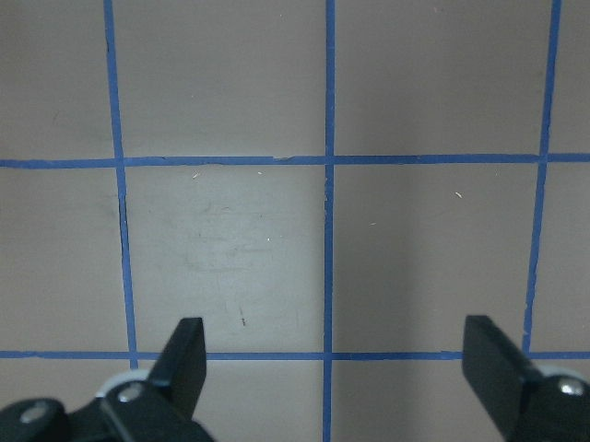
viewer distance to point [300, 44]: 46.7 cm
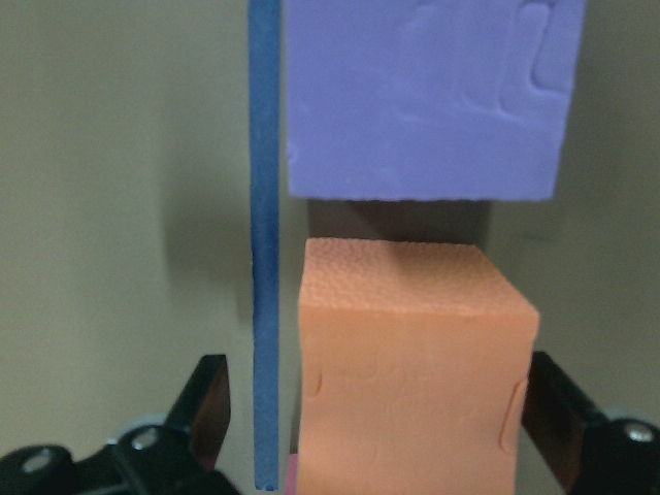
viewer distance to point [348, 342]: 11.9 cm
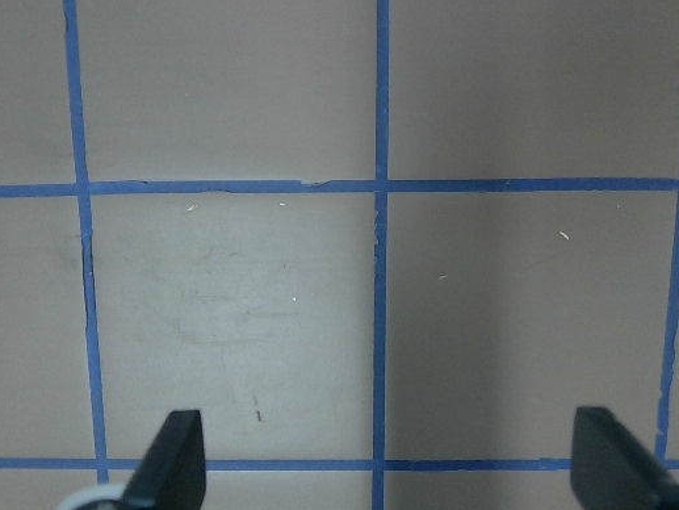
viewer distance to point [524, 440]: 52.1 cm
